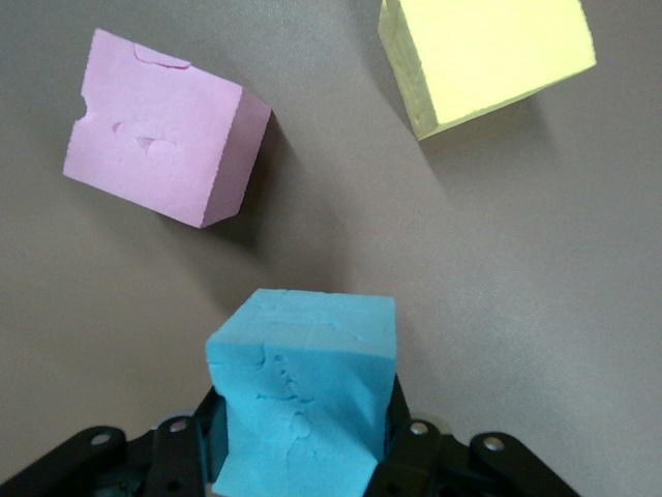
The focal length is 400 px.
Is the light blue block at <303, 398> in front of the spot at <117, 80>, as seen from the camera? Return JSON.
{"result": true}
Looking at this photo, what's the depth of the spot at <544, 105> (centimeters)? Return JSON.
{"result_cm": 20.5}
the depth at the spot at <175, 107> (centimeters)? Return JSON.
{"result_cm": 15.9}
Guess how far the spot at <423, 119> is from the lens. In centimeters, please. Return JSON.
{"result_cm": 17.6}
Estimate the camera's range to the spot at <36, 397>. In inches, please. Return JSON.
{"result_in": 10.1}
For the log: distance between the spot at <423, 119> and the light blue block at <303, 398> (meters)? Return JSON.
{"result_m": 0.125}
